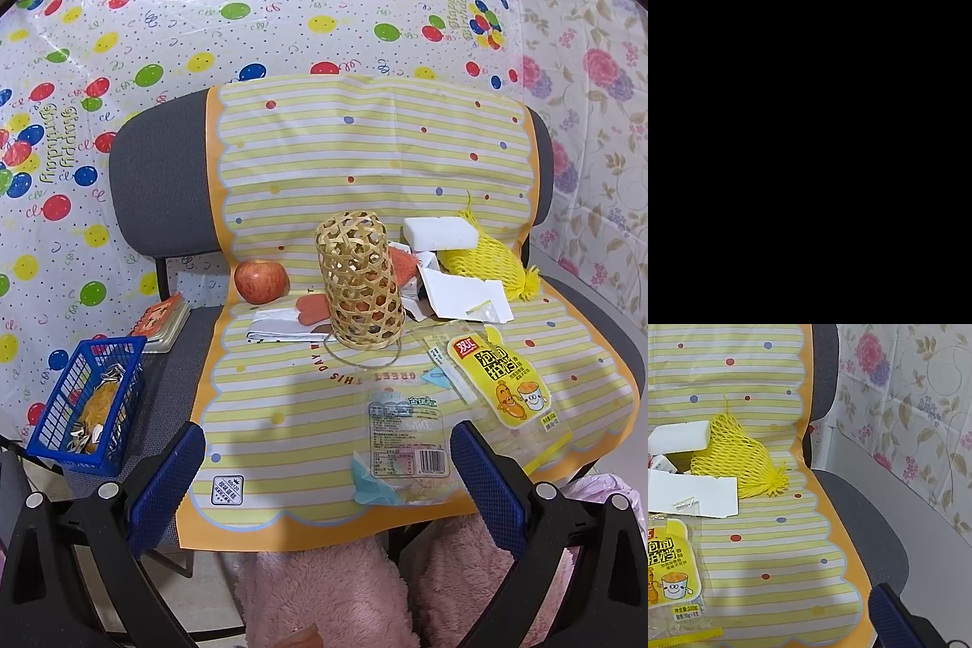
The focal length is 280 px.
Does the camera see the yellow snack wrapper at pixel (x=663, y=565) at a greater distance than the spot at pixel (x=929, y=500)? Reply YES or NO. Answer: NO.
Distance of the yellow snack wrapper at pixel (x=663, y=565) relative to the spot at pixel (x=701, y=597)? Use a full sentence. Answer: Going straight from the spot at pixel (x=701, y=597) to the yellow snack wrapper at pixel (x=663, y=565) covers 5.9 centimetres.
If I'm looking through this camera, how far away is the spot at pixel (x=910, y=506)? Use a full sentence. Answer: In this image, the depth of the spot at pixel (x=910, y=506) is roughly 66.5 centimetres.
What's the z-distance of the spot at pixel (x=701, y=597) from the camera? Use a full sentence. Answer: The estimated depth of the spot at pixel (x=701, y=597) from the camera is 23.1 centimetres.
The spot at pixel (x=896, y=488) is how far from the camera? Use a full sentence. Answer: The distance between the lens and the spot at pixel (x=896, y=488) is 70.3 centimetres.
